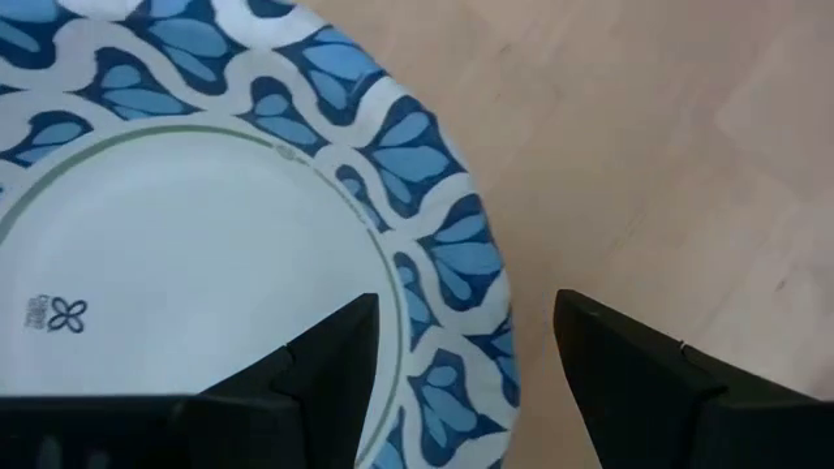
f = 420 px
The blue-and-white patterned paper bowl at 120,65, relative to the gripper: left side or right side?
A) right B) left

B

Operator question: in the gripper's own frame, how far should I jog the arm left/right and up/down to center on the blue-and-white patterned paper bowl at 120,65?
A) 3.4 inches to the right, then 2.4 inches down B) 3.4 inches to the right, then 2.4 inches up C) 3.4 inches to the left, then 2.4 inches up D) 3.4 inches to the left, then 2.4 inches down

C

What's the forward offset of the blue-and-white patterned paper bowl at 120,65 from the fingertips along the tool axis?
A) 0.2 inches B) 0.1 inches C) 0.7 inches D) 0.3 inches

C

